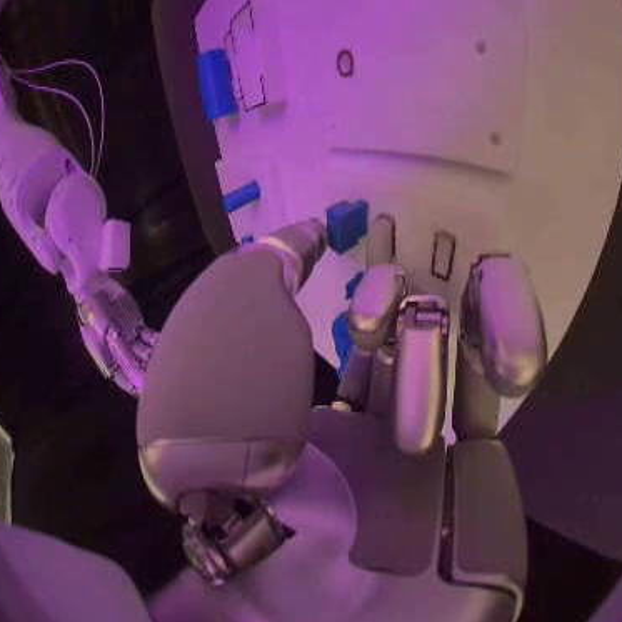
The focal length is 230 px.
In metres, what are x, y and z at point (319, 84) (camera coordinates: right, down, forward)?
(0.004, -0.107, 0.108)

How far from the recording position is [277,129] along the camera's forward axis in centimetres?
15.6

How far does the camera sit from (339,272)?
18.6cm

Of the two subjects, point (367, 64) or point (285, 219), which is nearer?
point (367, 64)

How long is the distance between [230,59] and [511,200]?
0.22 meters

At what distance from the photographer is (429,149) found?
0.08 metres

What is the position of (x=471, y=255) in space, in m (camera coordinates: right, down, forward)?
(0.076, -0.019, 0.091)

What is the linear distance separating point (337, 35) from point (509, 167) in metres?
0.10

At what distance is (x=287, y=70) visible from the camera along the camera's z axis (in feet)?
0.39

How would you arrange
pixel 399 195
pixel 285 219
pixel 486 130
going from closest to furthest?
pixel 486 130, pixel 399 195, pixel 285 219

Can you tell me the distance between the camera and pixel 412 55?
0.06m

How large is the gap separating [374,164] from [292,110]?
73mm

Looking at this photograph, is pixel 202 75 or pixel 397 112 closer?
pixel 397 112

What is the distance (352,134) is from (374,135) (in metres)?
0.01

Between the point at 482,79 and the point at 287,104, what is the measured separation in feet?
0.42

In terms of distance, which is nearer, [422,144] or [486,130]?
[486,130]

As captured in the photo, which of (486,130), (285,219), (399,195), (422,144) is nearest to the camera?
(486,130)

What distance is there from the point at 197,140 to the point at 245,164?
0.622ft

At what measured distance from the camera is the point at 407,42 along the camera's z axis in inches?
2.42

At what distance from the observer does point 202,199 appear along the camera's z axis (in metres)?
0.40

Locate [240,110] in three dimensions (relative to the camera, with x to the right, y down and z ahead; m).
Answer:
(-0.070, -0.151, 0.180)

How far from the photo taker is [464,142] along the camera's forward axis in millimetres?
68

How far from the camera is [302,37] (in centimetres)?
9.7
